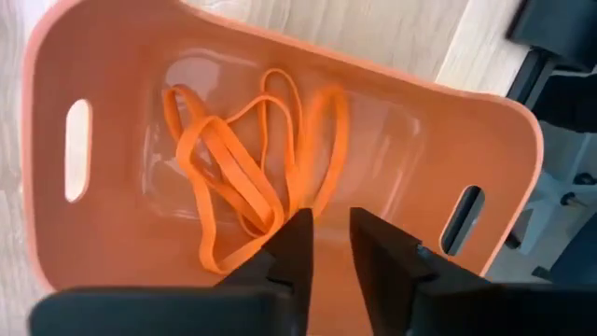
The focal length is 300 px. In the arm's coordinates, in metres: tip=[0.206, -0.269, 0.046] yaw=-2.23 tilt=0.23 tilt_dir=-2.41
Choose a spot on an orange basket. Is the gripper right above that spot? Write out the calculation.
Orange basket: pixel (279, 140)
Spot straight below the gripper: (303, 179)
Error right in the image ≈ -0.010 m
Error up in the image ≈ 0.018 m
Image right, in the arm's axes = (cos(yaw), sin(yaw)) = (cos(-2.23), sin(-2.23)) = (-0.612, -0.790)
Image up, in the arm's axes = (-sin(yaw), cos(yaw)) = (0.790, -0.612)
Move = error right × image right + error up × image up = -0.010 × (-0.612, -0.790) + 0.018 × (0.790, -0.612) = (0.020, -0.003) m
New position = tip + move = (0.206, -0.269) + (0.020, -0.003) = (0.226, -0.272) m
Distance to move = √(0.020² + (-0.003)²) = 0.02022 m
Lined up (within 0.02 m)? 0.02022 ≥ 0.02, so no
